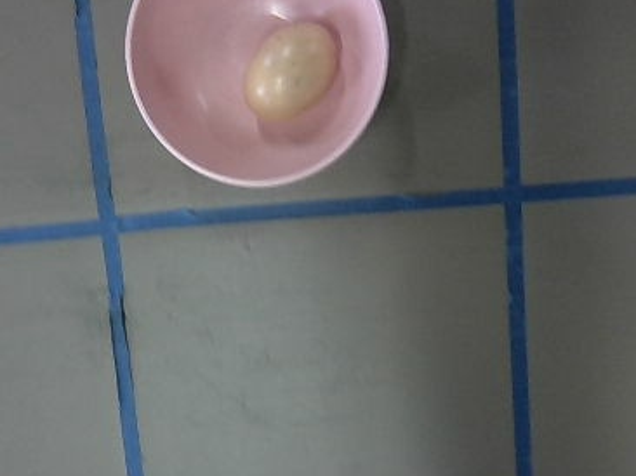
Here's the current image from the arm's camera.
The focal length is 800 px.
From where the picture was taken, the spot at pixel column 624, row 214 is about 0.469 metres away.
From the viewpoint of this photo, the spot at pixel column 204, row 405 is 0.489 metres away.
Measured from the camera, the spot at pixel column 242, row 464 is 0.492 metres away.
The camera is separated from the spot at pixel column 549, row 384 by 0.481 metres.
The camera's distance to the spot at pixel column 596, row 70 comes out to 0.460 metres.
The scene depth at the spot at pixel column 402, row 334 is 0.480 metres.
